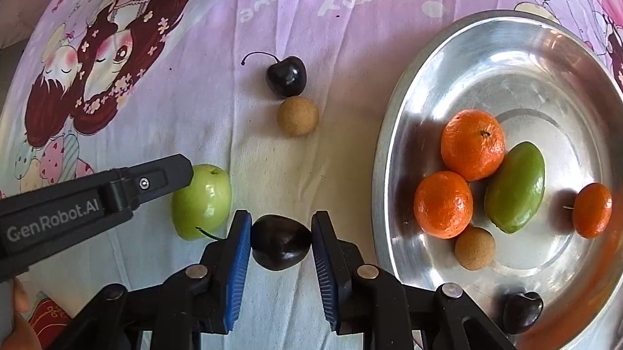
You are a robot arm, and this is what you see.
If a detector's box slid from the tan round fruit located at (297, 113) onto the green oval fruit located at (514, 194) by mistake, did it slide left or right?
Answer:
Right
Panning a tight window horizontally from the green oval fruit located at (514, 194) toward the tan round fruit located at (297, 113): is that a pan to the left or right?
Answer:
Left
